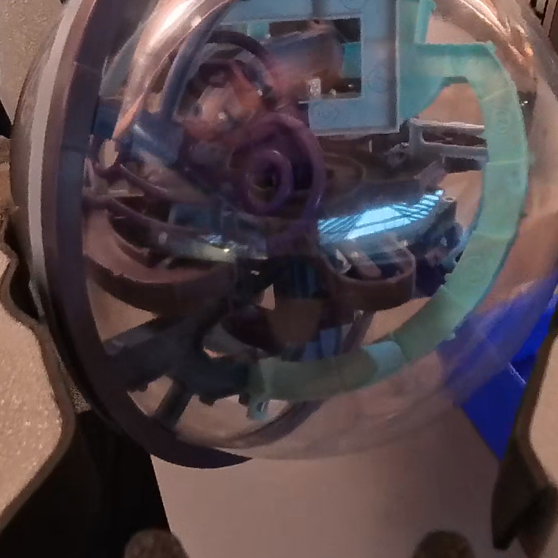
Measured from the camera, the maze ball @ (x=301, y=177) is twelve centimetres away.
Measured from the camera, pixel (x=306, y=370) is thirteen centimetres away.
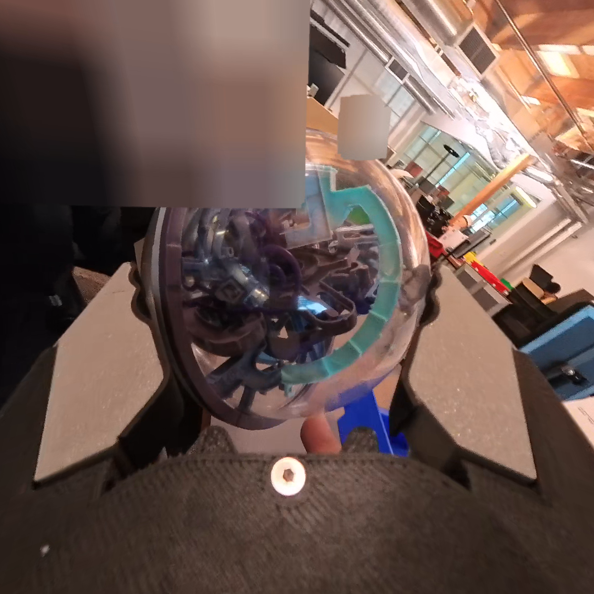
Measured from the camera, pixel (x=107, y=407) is six centimetres away.
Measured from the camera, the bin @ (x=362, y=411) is forty-six centimetres away.
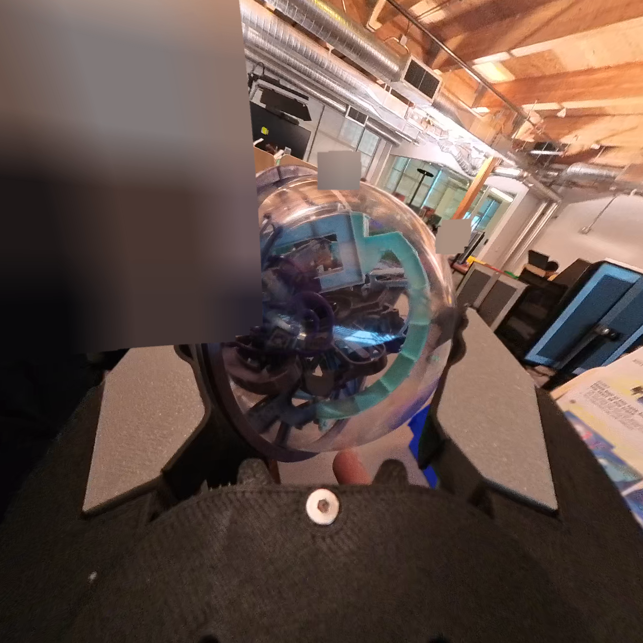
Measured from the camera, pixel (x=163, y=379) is eight centimetres away.
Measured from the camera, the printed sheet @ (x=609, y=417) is forty-four centimetres away.
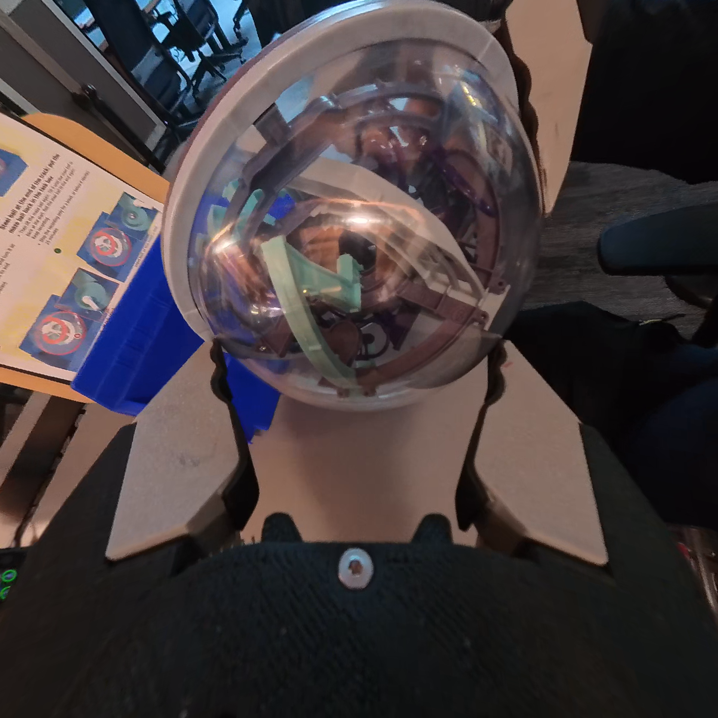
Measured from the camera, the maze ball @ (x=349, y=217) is nine centimetres away.
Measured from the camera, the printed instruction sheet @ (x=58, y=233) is thirty-eight centimetres away.
